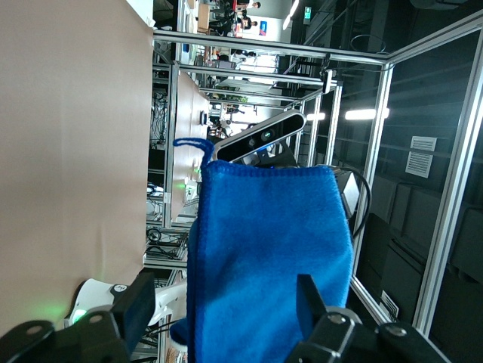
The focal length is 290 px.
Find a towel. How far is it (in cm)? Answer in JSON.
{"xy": [270, 226], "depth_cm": 17.9}
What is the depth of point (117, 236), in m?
1.173
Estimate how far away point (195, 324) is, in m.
0.167
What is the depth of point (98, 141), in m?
0.941
